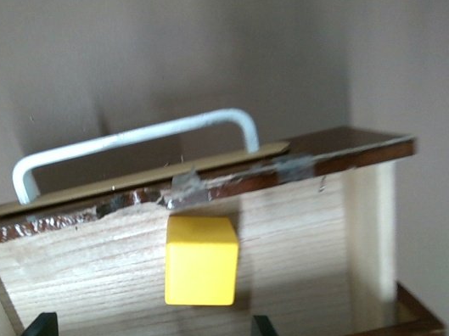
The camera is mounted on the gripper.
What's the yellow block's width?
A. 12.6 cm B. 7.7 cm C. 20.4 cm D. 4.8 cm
D
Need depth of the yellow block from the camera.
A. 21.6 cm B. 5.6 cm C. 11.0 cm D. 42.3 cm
A
